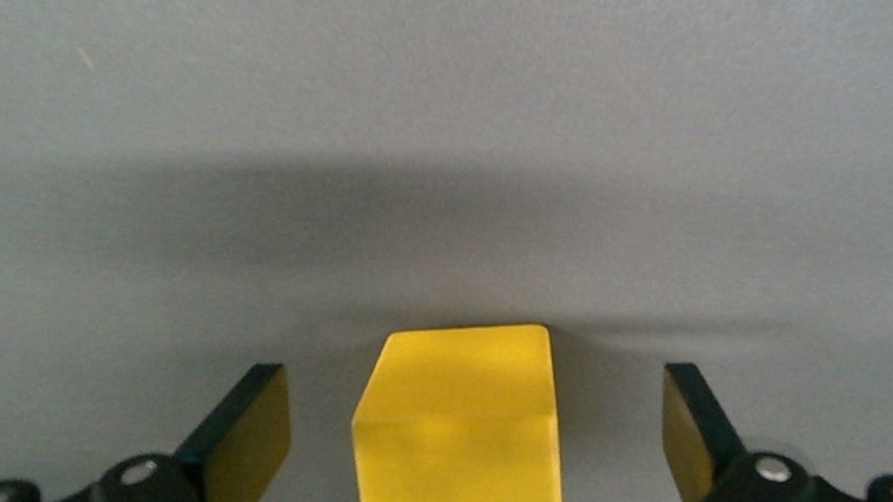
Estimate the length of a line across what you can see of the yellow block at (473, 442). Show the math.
True size ≈ 4.8 cm
Opposite edges: (354, 448), (559, 438)
Size in pixels = sqrt((559 - 354)^2 + (448 - 438)^2) = 205 px
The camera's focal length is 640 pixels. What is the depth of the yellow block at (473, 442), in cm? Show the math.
Depth = focal length * true size / size in pixels = 640 * 4.8 / 205 = 15.0 cm
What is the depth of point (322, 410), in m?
0.20
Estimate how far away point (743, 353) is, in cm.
20.2
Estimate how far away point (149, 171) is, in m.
0.19
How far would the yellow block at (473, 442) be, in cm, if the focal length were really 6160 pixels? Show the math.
Depth = focal length * true size / size in pixels = 6160 * 4.8 / 205 = 144.2 cm
